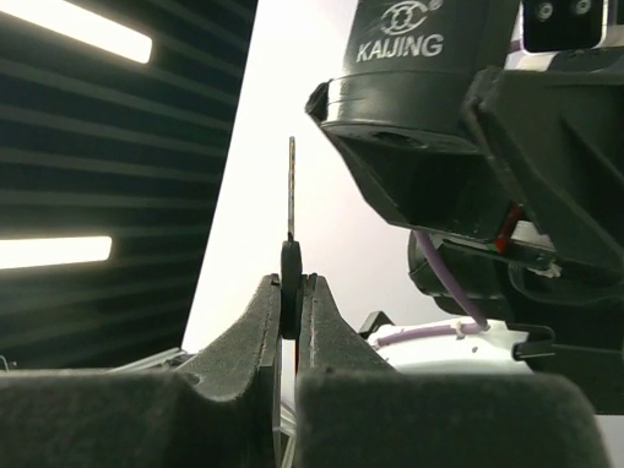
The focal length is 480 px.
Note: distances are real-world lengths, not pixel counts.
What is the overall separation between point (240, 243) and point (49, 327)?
1748mm

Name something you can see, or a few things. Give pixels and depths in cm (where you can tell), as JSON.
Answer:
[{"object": "padlock", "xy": [427, 63], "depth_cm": 13.2}, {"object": "thin blade", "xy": [291, 189]}, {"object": "key", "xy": [289, 282], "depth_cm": 13.0}]

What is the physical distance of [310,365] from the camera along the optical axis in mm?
79

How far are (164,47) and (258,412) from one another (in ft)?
8.39

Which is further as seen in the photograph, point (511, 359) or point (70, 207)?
point (70, 207)

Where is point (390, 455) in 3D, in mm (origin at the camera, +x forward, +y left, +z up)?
(30, -5, -14)

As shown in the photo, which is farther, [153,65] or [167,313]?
[167,313]

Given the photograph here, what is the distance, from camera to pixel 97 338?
8.092ft

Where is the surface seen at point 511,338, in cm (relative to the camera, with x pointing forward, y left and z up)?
(31.5, -13.2, -6.9)

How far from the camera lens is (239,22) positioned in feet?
8.86

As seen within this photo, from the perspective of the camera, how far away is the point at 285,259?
13.5 centimetres

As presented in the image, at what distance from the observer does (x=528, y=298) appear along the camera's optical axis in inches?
11.34

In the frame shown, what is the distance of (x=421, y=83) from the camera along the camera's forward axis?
5.21 inches

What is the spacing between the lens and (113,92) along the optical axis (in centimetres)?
214.6

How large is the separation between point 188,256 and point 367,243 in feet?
7.22

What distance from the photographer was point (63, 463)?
3.0 centimetres

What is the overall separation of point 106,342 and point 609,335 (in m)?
2.62

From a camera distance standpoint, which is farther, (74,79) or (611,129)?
(74,79)
